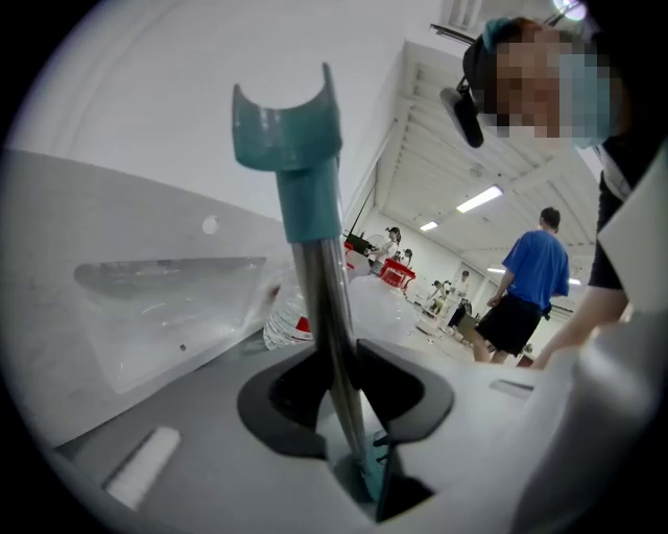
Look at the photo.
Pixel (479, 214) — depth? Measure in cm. Roughly 306.7 cm.
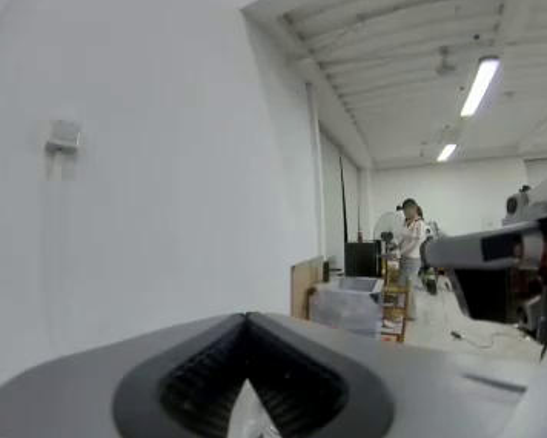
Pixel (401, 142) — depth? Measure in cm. Roughly 499.8 cm.
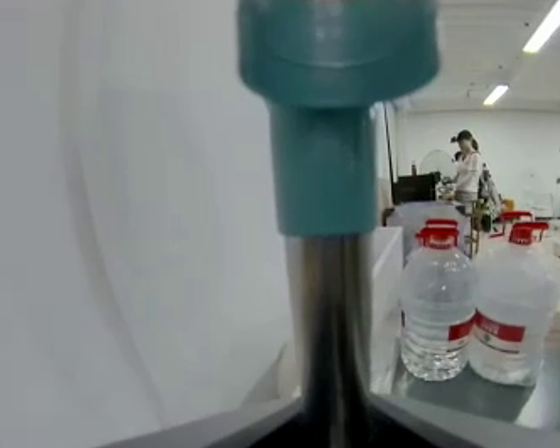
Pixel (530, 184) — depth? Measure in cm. Roughly 434.6 cm.
